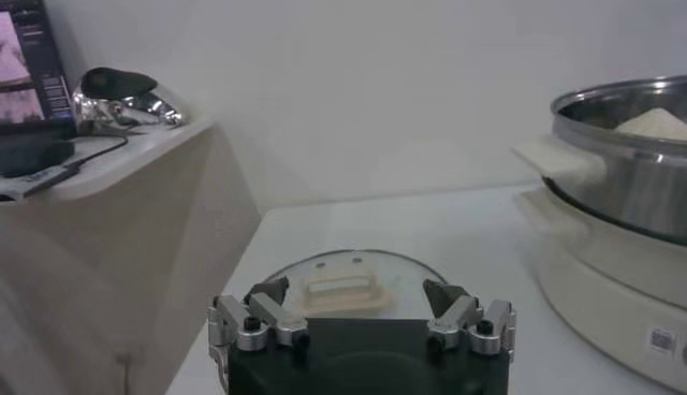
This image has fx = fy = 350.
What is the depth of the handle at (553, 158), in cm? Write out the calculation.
Physical size ≈ 7.9 cm
Opposite edges: (520, 144), (601, 179)
Size in the image = √((601 - 520)² + (179 - 144)²) = 88 px
Distance from the camera = focal length · physical size / size in the image = 350 · 7.9 / 88 = 31.4 cm
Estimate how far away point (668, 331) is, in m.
0.28
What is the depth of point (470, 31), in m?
0.59
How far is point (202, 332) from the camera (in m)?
0.45
